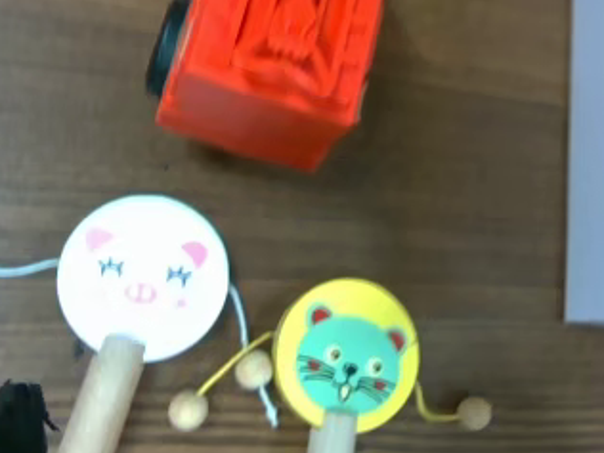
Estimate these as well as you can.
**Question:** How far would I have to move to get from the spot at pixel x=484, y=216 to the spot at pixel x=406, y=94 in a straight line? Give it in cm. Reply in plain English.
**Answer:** About 5.6 cm apart.

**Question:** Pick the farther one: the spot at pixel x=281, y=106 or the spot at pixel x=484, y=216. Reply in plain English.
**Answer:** The spot at pixel x=484, y=216 is more distant.

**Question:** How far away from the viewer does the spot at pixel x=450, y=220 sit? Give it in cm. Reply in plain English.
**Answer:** That's 23.1 cm.

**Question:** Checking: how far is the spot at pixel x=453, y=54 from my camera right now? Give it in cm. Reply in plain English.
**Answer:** Approximately 24.2 cm.

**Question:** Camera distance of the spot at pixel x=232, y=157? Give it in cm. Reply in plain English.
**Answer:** Estimated at 21.1 cm.

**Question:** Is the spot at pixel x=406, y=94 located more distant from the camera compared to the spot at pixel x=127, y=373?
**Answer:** Yes

